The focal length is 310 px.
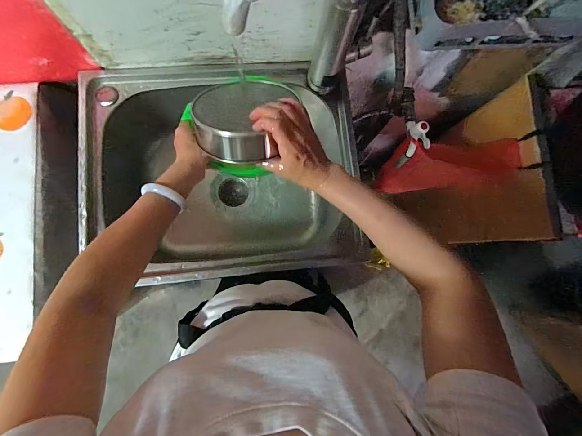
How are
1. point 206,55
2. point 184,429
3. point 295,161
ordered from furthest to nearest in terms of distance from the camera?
1. point 206,55
2. point 295,161
3. point 184,429

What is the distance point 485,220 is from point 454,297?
53.7 cm

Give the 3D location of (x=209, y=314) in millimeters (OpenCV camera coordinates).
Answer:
(-119, 142, 452)

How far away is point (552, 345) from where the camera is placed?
1159 millimetres

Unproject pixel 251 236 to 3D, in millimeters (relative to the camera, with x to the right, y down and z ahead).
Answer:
(-95, 44, 744)

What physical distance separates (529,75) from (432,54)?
0.776 ft

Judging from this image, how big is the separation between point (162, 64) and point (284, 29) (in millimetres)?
234

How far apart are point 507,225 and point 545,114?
26.0 centimetres

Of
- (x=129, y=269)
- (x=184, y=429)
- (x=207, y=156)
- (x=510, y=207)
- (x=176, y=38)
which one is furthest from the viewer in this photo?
(x=510, y=207)

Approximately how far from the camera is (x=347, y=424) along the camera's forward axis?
8.43 inches

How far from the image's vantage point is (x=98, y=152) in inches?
21.67

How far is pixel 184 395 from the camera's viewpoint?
0.780 feet

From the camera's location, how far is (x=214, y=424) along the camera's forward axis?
0.223m

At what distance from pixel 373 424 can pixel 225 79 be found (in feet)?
1.918

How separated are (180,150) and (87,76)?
27.5cm

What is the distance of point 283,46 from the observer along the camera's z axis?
538mm

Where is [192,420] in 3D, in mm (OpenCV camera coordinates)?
(-71, 146, 224)

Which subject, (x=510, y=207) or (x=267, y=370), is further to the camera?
(x=510, y=207)

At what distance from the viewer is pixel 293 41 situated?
1.728 feet

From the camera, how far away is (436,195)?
0.814 m

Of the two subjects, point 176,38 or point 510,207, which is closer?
point 176,38

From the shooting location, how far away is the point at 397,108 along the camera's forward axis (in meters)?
0.697

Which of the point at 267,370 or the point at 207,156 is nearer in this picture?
the point at 267,370
